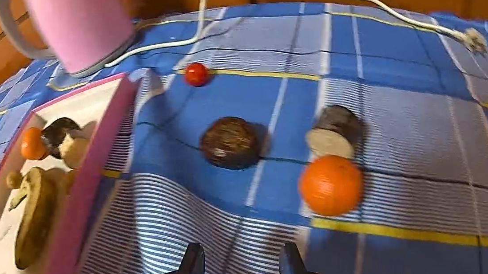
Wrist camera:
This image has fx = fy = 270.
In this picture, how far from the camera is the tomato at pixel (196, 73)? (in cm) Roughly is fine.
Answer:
27cm
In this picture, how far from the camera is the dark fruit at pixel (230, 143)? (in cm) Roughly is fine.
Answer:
20cm
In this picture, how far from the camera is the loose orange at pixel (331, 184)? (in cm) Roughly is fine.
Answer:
15cm
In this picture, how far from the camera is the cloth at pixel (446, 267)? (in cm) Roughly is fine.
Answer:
13cm
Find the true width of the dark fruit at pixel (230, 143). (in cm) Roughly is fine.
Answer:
5cm
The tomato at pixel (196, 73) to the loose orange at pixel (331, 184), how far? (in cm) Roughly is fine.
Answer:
19cm
